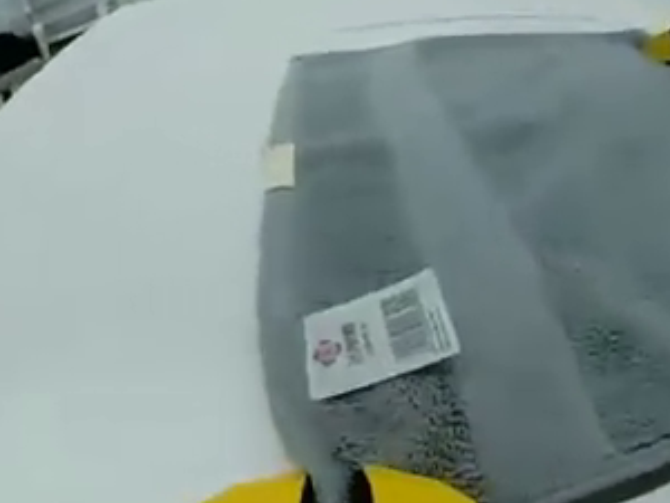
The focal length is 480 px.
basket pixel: No basket in this image.
white label in frame: YES.
white table position in the image: (34, 316)
